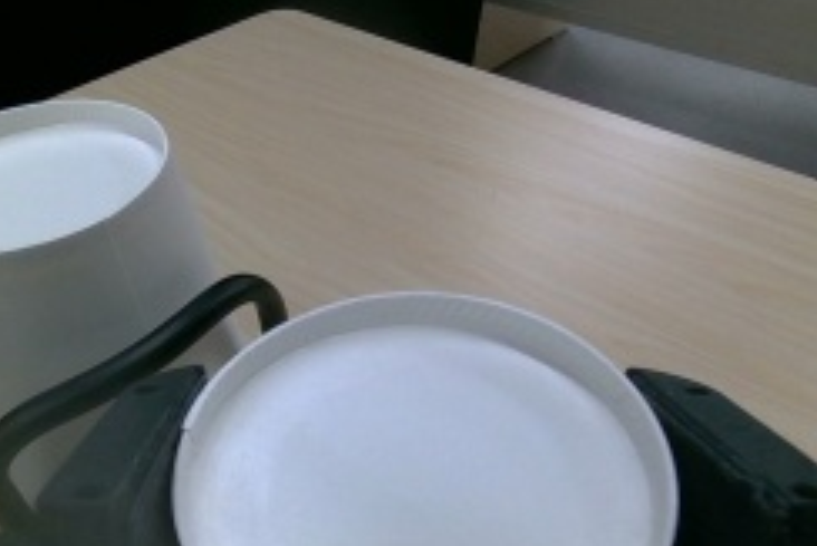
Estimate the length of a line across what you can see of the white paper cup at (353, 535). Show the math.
Actual span ~ 4.9 cm
Endpoints: (182, 535), (671, 535)
Span in pixels = 671 - 182 = 489 px
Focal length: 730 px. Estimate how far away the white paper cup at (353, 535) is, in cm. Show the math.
Depth = focal length * actual span / span in pixels = 730 * 4.9 / 489 = 7.3 cm
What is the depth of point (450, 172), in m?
0.41
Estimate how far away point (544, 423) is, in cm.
8.3
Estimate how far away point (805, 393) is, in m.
0.28
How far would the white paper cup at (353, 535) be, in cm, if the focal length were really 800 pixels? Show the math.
Depth = focal length * actual span / span in pixels = 800 * 4.9 / 489 = 8.0 cm
